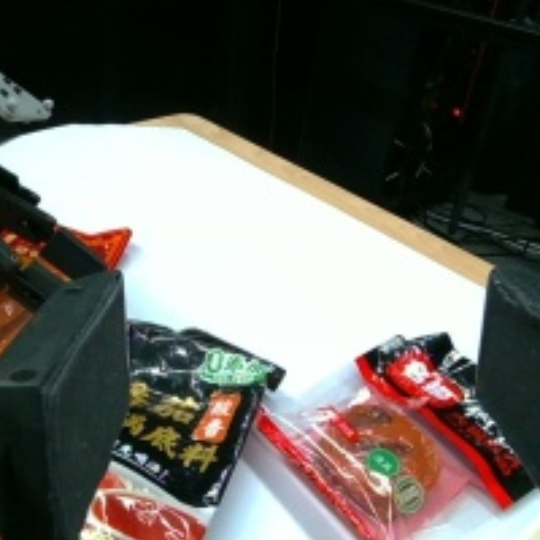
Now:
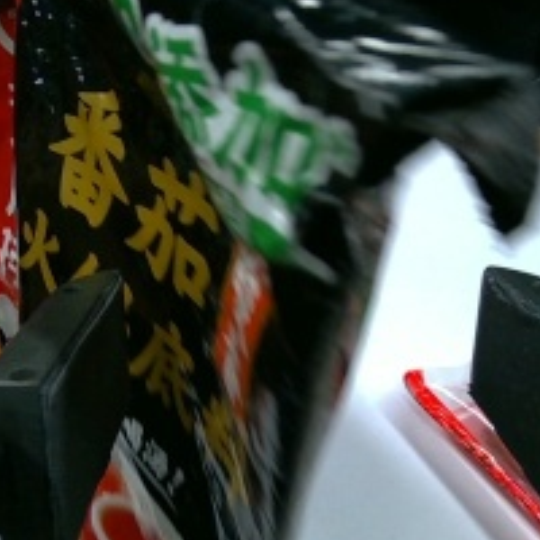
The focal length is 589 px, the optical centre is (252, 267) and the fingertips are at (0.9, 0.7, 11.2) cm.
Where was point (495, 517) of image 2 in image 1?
[317, 523]
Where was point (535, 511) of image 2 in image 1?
[350, 515]
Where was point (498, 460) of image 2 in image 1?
[321, 474]
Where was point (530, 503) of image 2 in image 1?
[346, 509]
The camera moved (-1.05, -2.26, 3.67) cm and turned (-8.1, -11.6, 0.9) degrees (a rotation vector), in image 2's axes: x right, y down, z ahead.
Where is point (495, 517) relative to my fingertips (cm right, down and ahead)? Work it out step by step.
In image 1: (317, 523)
Lens distortion: small
With the camera's turn undone = (317, 523) rotated by (8.1, 11.6, -0.9) degrees = (439, 436)
Parallax in y = 436 - 517 = -81 px
Pixels from centre = 436 - 267 = 169 px
Depth = (focal length * move down - pixels from centre * move ahead) / parallax = (589 * (-2.26) - 169 * 3.67) / (-81) = (-1331.14 - 620.23) / (-81) = -1951.37 / (-81) = 24.1 cm
Right of the camera = (x - centre x) * depth / focal length = (495 - 252) * 24.1 / 589 = 9.9 cm
Down from the camera = (y - centre y) * depth / focal length = (517 - 267) * 24.1 / 589 = 10.2 cm
From the fingertips = (right, down, depth) - fingertips = (9.9, 10.2, 24.1) - (0.9, 0.7, 11.2) = (9.0, 9.5, 12.9) cm
Between the fingers? no
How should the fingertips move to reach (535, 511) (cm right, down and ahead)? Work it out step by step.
In image 1: (350, 515)
Lens distortion: small
With the camera's turn undone = (350, 515) rotated by (8.1, 11.6, -0.9) degrees = (474, 430)
Parallax in y = 430 - 511 = -81 px
Pixels from centre = 430 - 267 = 163 px
Depth = (focal length * move down - pixels from centre * move ahead) / parallax = (589 * (-2.26) - 163 * 3.67) / (-81) = (-1331.14 - 598.21) / (-81) = -1929.35 / (-81) = 23.8 cm
Right of the camera: about 11.6 cm
Down from the camera: about 10.0 cm
From the fingertips = (right, down, depth) - fingertips = (11.6, 10.0, 23.8) - (0.9, 0.7, 11.2) = (10.7, 9.3, 12.6) cm
Between the fingers? no
